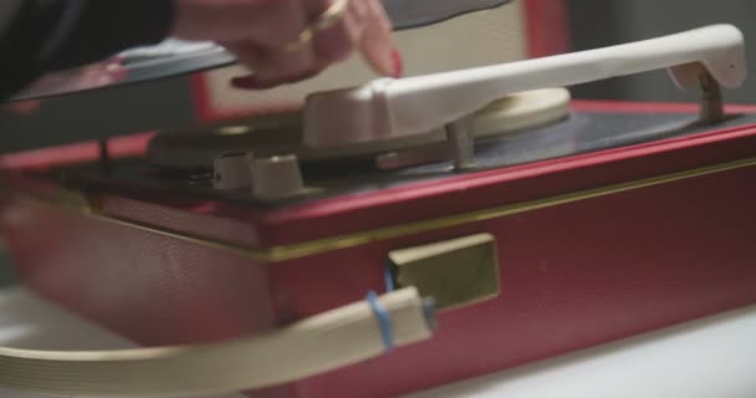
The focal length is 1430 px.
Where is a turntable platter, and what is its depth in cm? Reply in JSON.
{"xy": [291, 133], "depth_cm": 65.5}
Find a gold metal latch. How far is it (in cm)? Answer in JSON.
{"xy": [450, 270], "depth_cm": 53.4}
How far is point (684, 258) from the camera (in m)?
0.596
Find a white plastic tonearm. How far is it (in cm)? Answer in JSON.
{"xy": [510, 77], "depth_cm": 56.8}
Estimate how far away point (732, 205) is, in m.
0.609
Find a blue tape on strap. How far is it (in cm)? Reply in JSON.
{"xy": [382, 321], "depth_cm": 50.7}
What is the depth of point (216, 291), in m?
0.556
